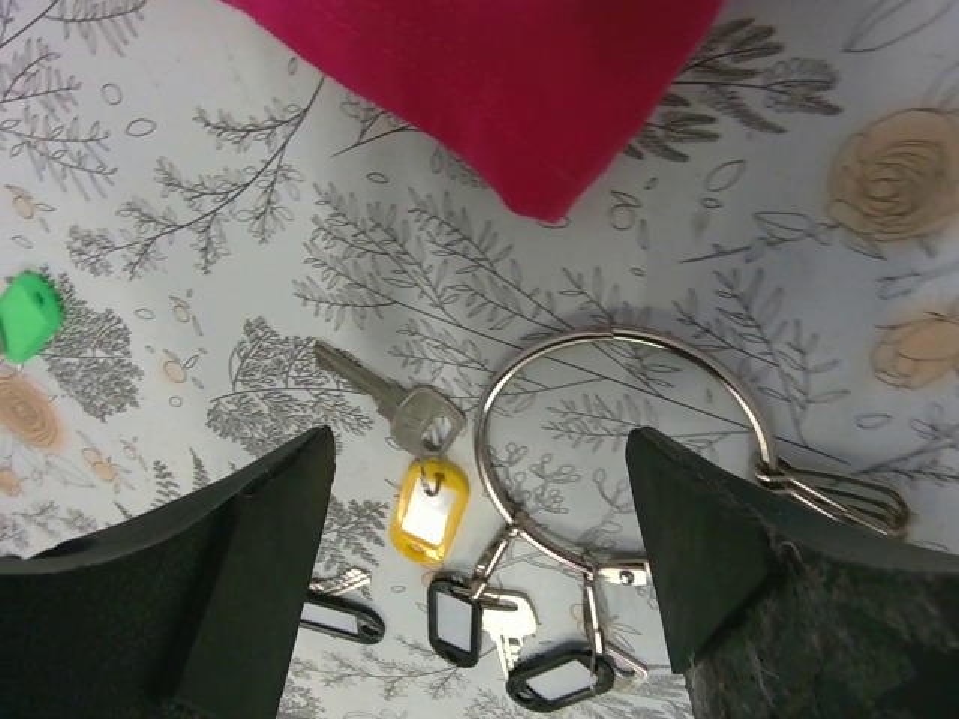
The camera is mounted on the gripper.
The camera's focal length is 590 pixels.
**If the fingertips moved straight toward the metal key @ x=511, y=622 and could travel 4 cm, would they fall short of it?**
yes

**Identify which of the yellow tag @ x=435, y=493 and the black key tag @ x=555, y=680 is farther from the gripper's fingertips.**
the black key tag

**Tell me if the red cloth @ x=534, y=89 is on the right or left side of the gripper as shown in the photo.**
right

